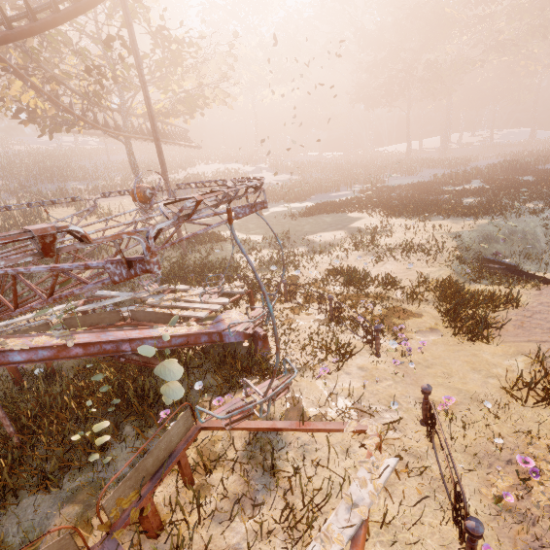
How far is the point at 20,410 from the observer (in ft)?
20.2

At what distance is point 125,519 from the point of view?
3.46 metres

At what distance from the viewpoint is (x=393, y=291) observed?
9.90m

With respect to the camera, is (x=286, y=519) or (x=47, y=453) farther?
(x=47, y=453)

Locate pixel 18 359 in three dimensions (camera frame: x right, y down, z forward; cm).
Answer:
(-420, 139, 514)

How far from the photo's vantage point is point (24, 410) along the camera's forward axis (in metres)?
5.92

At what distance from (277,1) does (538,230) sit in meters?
55.2

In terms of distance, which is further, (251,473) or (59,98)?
(59,98)

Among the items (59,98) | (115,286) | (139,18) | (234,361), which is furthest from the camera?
(139,18)

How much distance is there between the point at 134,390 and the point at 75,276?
186 inches

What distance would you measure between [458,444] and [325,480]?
2.05 metres

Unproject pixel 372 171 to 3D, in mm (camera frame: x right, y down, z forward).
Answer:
(13604, -14248, 43462)

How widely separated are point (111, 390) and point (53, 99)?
20.6m

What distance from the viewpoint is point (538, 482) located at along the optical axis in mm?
3796

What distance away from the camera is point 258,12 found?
46.3 metres

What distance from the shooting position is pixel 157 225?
6.43ft

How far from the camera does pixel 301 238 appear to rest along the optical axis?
55.1ft

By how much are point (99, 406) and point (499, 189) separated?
81.1 ft

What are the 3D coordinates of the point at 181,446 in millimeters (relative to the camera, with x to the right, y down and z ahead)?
(-1319, 2430, 4325)

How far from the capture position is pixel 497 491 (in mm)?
3738

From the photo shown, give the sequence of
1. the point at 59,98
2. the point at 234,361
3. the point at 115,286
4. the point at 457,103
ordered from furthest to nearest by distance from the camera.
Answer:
1. the point at 457,103
2. the point at 59,98
3. the point at 115,286
4. the point at 234,361

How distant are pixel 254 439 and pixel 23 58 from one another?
27496 millimetres

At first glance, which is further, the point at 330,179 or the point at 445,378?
the point at 330,179
